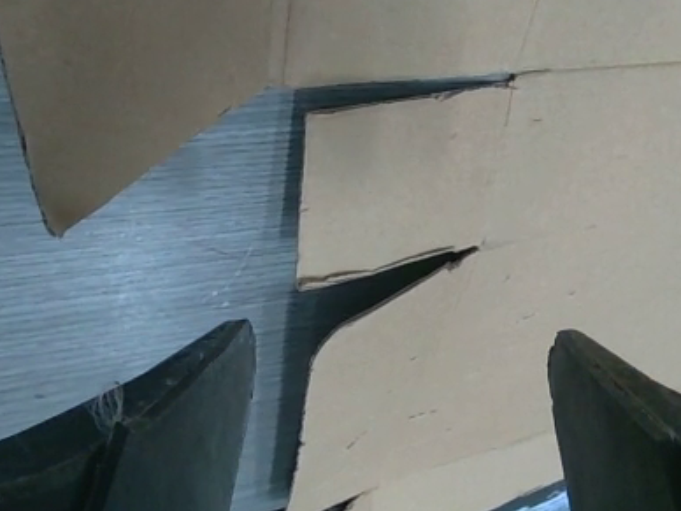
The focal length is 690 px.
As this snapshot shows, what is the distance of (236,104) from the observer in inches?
5.48

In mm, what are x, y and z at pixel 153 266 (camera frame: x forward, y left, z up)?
(179, 47, -3)

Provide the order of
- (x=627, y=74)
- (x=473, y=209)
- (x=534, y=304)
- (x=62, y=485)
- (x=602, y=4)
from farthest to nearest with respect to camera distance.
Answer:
(x=534, y=304) → (x=473, y=209) → (x=627, y=74) → (x=602, y=4) → (x=62, y=485)

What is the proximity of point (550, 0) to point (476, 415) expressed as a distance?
0.213 meters

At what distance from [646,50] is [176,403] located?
151 mm

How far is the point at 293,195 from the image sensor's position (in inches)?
6.97

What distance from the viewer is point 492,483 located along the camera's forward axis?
15.21 inches

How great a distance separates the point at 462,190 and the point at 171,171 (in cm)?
8.2

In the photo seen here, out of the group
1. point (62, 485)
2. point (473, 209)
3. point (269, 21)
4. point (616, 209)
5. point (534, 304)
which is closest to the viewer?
point (62, 485)

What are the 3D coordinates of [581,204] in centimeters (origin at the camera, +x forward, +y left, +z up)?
(22.2, -8.0, 1.7)

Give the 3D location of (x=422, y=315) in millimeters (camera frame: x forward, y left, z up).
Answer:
(231, -28, -20)

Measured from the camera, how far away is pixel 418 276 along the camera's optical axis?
0.223 meters

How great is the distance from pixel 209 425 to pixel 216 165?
66 millimetres

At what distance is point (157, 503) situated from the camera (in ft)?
0.316

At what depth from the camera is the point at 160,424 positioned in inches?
3.82

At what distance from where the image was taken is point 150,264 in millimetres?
179

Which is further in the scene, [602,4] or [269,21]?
[602,4]

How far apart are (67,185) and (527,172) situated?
0.135m

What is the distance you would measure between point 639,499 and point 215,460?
71mm

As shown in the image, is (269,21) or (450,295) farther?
(450,295)

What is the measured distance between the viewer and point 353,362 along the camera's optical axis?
22.2cm

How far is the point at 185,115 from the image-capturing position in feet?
0.410

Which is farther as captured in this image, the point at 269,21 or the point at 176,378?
the point at 269,21
